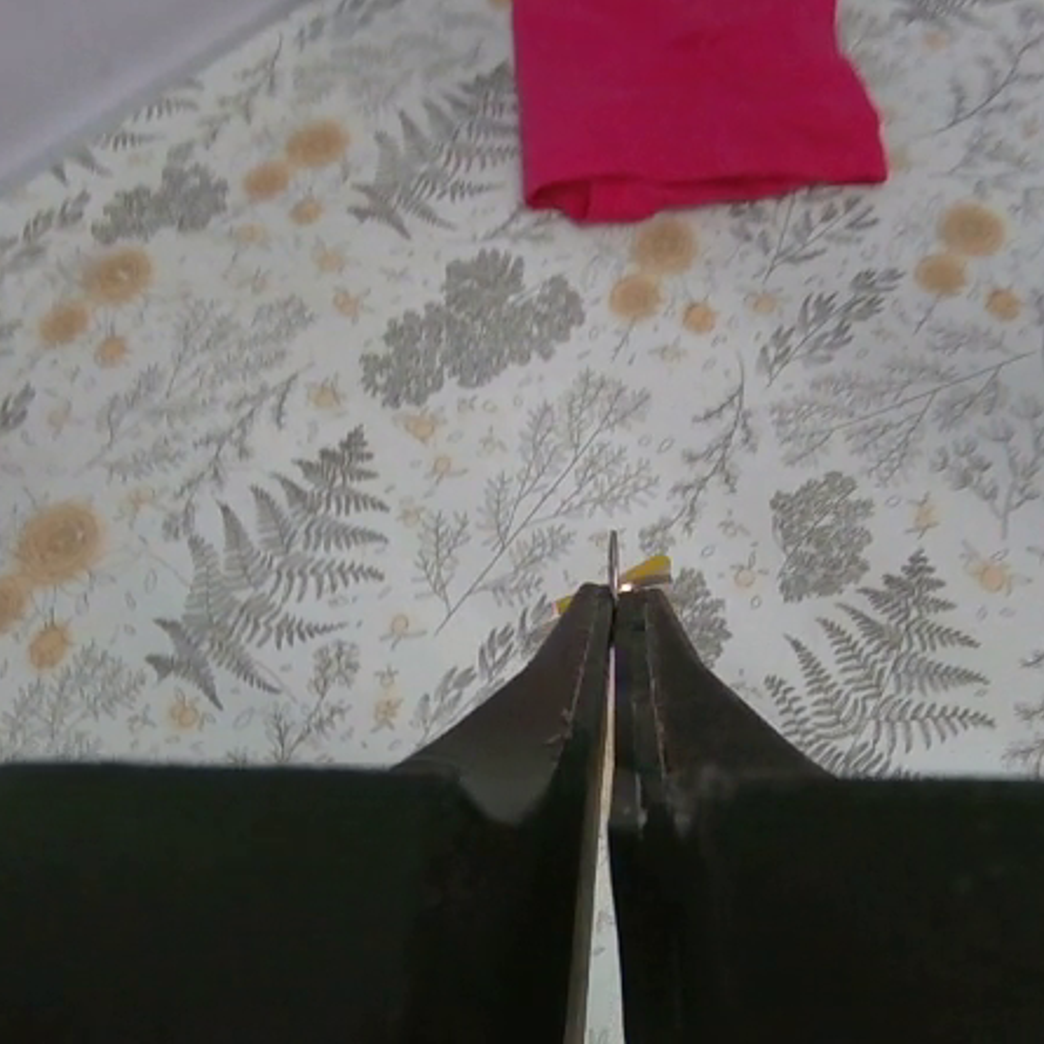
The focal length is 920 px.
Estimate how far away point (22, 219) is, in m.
0.56
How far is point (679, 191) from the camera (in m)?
0.54
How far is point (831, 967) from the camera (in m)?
0.03
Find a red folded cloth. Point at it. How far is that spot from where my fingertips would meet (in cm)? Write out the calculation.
Where the fingertips would meet: at (608, 608), depth ~ 14.9 cm
Red folded cloth: at (683, 48), depth ~ 58.1 cm
Ahead = object depth - fingertip depth = 58.1 - 14.9 = 43.2 cm
Right of the fingertips ~ 3.7 cm
Down from the fingertips ~ -30.4 cm
Straight-line distance = sqrt(ahead**2 + right**2 + down**2) = sqrt(43.2**2 + 3.7**2 + (-30.4)**2) = 53.0 cm
